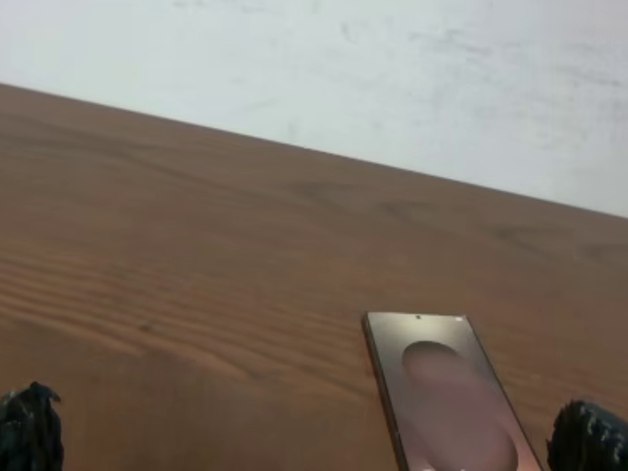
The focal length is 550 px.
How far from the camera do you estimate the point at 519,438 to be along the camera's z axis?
11.91 inches

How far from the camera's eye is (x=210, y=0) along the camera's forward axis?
0.546 metres

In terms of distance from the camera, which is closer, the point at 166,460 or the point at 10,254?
the point at 166,460

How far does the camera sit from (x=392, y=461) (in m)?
0.288

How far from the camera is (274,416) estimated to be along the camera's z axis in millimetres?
298

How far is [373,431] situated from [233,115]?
406 mm

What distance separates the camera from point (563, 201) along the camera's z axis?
2.042 feet

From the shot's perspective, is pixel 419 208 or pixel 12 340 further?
pixel 419 208

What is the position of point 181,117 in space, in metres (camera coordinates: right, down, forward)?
(-0.149, -0.132, 0.613)

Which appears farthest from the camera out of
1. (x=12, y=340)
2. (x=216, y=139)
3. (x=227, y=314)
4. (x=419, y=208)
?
(x=216, y=139)

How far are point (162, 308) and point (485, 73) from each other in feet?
1.312

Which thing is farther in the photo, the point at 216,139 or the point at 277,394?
the point at 216,139

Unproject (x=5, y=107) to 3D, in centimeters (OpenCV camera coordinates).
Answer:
(-32.3, -13.4, 56.8)

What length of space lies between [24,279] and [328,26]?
368 millimetres

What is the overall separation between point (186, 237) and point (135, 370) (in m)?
0.142

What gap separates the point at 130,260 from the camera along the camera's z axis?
0.390m

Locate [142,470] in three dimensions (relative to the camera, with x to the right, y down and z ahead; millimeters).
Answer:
(-81, 111, 257)

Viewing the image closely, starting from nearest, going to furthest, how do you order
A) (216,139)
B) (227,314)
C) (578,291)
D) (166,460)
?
(166,460) < (227,314) < (578,291) < (216,139)

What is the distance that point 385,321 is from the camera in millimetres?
366

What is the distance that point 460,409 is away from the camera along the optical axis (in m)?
0.312

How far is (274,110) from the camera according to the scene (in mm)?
599

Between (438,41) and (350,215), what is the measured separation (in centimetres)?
20.1

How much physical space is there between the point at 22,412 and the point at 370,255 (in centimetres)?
37.4
